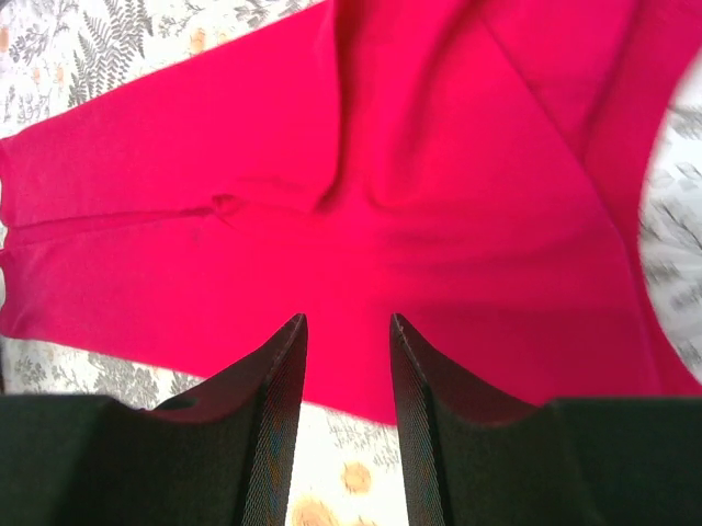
Does the spot at pixel (86, 183) appear closer to the camera than the spot at pixel (231, 182) in this picture? Answer yes or no.
no
Depth estimate for the spot at pixel (34, 223), please. (Unit: m) A rough figure will do.
around 0.47 meters
Which has the larger distance to the camera, the spot at pixel (82, 33) or the spot at pixel (647, 130)?
the spot at pixel (82, 33)
Estimate the distance from the camera to the spot at pixel (290, 381). (Unit: m) A rough figure will do.
around 0.10 meters
